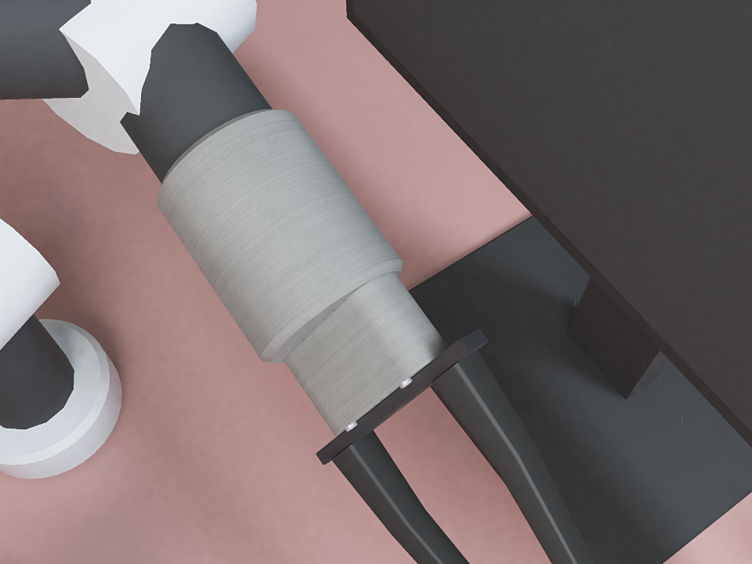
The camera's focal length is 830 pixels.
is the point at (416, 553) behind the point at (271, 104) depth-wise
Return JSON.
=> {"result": false}
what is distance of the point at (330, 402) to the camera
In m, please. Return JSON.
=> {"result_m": 0.312}
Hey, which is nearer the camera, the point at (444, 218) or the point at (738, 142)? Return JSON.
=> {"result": "point at (738, 142)"}
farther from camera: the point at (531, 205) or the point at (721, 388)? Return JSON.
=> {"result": "point at (531, 205)"}
